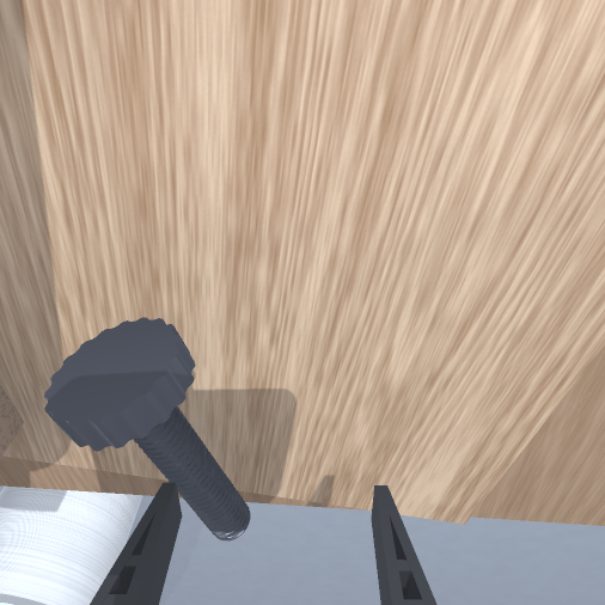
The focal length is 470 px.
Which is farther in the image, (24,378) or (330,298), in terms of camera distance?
(24,378)

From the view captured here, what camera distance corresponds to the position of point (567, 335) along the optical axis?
0.436 feet

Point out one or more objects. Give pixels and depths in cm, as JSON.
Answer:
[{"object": "bolt", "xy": [136, 398], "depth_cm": 11.5}]

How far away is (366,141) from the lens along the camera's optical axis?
0.337 feet

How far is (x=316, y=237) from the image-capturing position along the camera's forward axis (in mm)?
119

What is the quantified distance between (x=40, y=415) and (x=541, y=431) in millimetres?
182

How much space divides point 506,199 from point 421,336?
4.6 centimetres

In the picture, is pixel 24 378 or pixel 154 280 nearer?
pixel 154 280

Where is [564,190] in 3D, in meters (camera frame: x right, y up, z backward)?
(0.059, 0.025, -0.106)

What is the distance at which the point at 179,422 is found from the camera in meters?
0.14

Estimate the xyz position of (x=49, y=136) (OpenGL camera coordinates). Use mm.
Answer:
(-58, 38, -108)

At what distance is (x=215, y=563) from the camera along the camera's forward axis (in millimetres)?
1804

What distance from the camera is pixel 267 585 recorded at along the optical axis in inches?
74.77

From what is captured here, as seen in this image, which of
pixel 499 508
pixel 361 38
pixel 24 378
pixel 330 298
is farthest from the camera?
pixel 499 508

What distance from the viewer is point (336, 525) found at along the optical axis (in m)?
1.52

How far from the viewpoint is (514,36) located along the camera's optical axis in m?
0.09

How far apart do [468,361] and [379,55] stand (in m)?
0.09

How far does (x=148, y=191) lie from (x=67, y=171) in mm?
19
